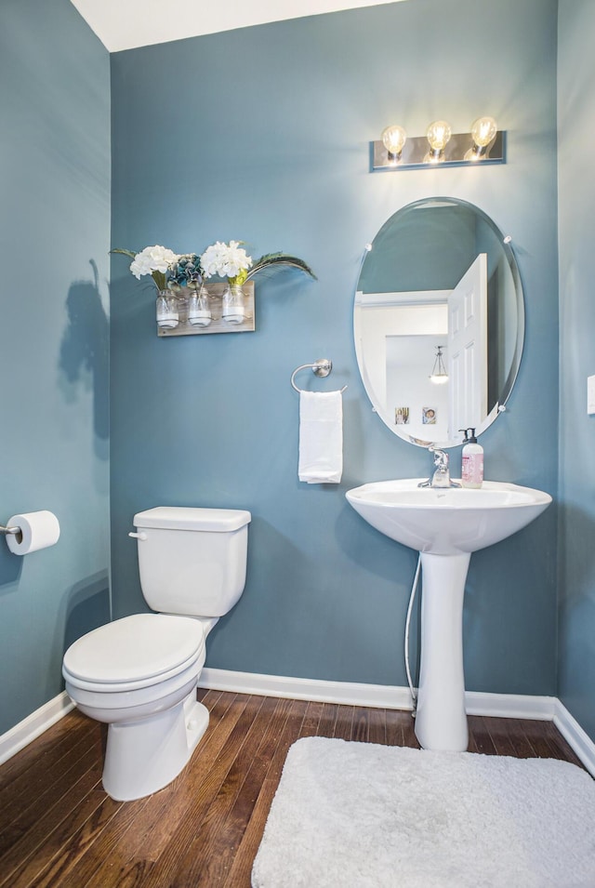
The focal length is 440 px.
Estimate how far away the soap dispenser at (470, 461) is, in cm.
152.9
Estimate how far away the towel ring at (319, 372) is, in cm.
169.9
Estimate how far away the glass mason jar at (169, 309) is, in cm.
173.2
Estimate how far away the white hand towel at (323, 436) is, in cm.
165.5
